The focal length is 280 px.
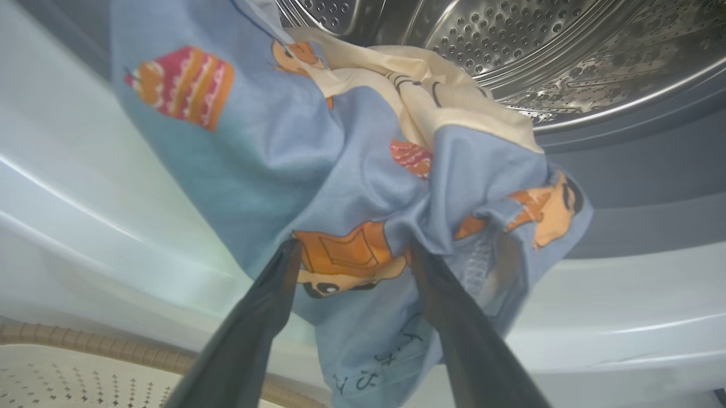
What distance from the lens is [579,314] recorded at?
0.386 ft

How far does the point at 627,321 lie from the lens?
0.12 metres

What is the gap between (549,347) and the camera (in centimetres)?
12.3

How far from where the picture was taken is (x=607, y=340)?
0.391ft

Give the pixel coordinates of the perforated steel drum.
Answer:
(510, 46)
